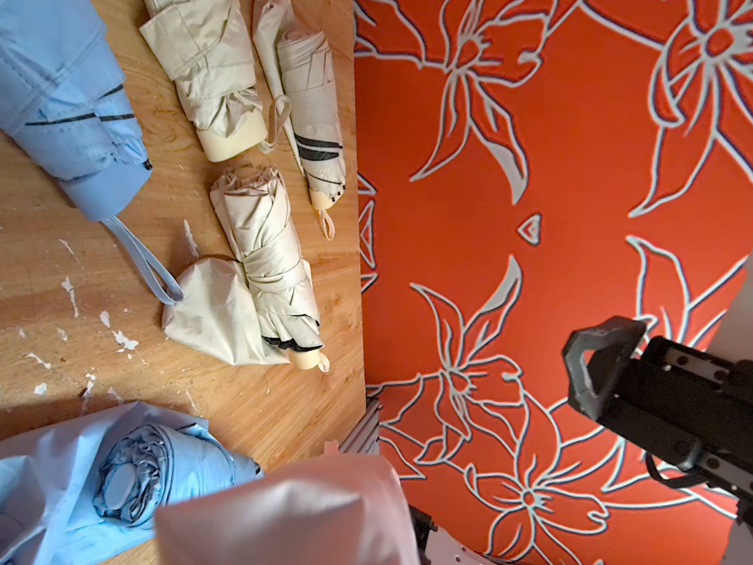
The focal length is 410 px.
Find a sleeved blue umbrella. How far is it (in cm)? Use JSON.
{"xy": [13, 41], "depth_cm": 16.1}
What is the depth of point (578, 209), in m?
0.603
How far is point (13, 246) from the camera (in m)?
0.203
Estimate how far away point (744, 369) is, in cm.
23.2
